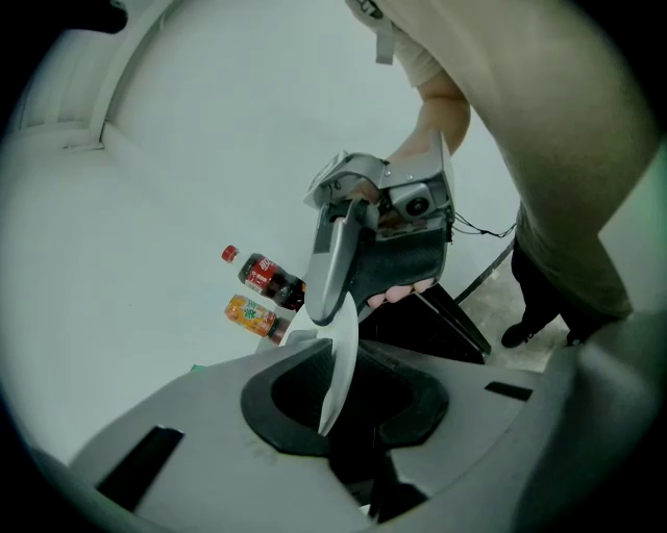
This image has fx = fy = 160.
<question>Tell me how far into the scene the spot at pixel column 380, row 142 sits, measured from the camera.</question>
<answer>19.6 inches</answer>
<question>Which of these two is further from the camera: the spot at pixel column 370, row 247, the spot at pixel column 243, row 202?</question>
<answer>the spot at pixel column 243, row 202</answer>
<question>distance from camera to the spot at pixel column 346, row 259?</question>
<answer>4.6 inches</answer>
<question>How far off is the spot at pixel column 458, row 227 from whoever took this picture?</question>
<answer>26.6 inches</answer>
